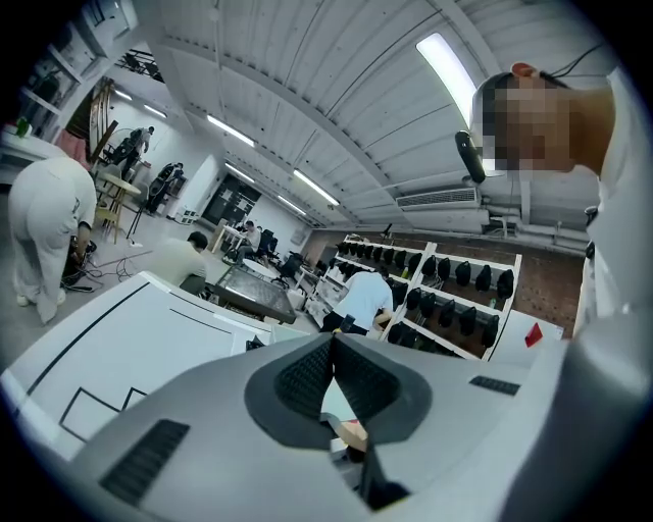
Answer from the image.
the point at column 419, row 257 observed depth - 5.8 ft
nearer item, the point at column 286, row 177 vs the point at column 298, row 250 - The point at column 286, row 177
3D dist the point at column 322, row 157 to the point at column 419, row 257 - 8.3 ft
